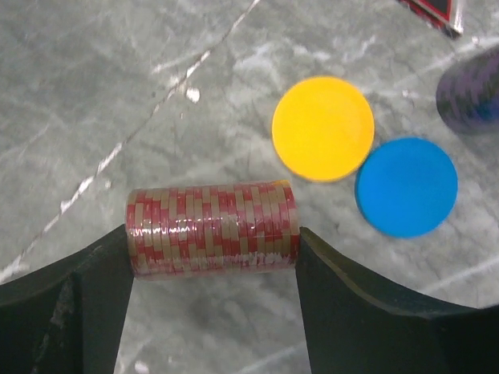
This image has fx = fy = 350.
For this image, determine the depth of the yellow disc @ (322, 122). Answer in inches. 6.6 in.
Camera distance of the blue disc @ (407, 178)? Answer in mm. 170 mm.
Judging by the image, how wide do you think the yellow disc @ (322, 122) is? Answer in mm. 49 mm.
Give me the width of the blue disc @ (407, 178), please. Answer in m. 0.050 m.
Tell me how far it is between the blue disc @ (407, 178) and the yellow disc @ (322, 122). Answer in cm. 5.1 cm.
